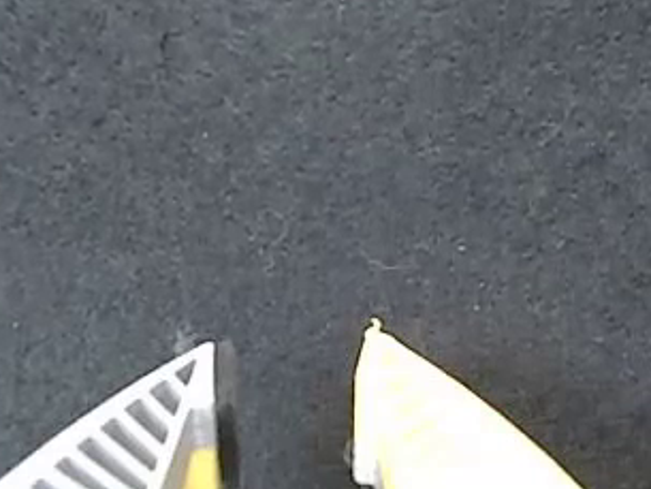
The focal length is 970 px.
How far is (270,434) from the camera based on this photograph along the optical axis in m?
0.150

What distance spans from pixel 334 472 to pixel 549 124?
0.211 feet

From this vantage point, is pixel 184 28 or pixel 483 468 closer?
pixel 483 468

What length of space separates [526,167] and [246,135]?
0.045 m

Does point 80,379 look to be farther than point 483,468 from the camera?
Yes

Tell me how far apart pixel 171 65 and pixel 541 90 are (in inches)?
2.37

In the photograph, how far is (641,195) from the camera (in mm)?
155

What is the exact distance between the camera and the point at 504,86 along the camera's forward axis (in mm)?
157

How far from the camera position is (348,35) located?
15.9 centimetres

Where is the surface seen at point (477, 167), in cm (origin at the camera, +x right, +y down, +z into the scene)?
(2.4, -1.2, 15.6)

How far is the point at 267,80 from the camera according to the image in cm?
15.8

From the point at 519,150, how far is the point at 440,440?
6.3cm

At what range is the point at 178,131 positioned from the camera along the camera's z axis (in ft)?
0.514

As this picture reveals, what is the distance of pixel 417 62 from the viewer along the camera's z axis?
15.8 cm

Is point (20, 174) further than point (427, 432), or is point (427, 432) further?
point (20, 174)

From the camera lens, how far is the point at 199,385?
0.119 meters

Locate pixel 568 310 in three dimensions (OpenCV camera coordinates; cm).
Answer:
(3.8, 1.0, 15.2)

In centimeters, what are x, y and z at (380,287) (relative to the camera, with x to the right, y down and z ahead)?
(0.9, 0.7, 15.3)

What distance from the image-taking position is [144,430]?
0.112 meters

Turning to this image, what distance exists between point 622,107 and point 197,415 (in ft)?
0.283
